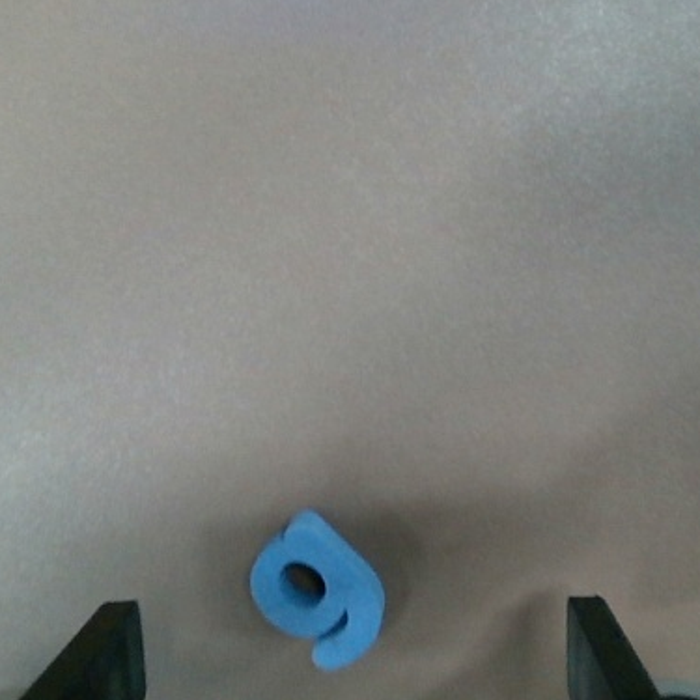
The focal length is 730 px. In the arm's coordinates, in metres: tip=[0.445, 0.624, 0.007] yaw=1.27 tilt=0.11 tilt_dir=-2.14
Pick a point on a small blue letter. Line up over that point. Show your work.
Small blue letter: at (318, 588)
Spot straight below the gripper: (355, 609)
Offset right in the image ≈ -0.011 m
Offset up in the image ≈ 0.002 m
Image right, in the arm's axes = (cos(yaw), sin(yaw)) = (cos(1.27), sin(1.27)) = (0.296, 0.955)
Image up, in the arm's axes = (-sin(yaw), cos(yaw)) = (-0.955, 0.296)
Move = offset right × image right + offset up × image up = -0.011 × (0.296, 0.955) + 0.002 × (-0.955, 0.296) = (-0.005, -0.010) m
Goal = tip + move = (0.445, 0.624) + (-0.005, -0.010) = (0.440, 0.614) m
Length of the move = √((-0.005)² + (-0.010)²) = 0.011 m
Already lined up (within 0.02 m)? 0.011 < 0.02, so yes
